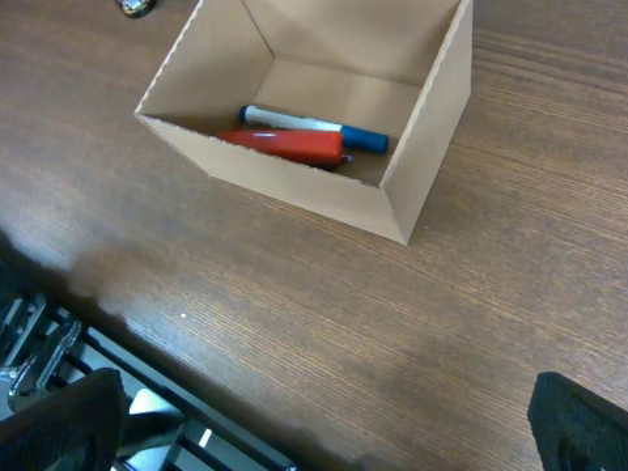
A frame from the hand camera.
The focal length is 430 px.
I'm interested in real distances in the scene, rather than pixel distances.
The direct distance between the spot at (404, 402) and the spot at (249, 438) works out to 109 millimetres.
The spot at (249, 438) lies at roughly 291 millimetres from the camera.
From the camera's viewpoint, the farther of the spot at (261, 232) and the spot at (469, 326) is the spot at (261, 232).
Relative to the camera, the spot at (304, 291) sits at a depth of 327 millimetres.
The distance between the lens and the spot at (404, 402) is 280 millimetres.
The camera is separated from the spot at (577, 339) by 258 millimetres.
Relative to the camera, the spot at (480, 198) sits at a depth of 304 millimetres.
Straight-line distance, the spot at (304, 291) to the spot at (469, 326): 122 millimetres.
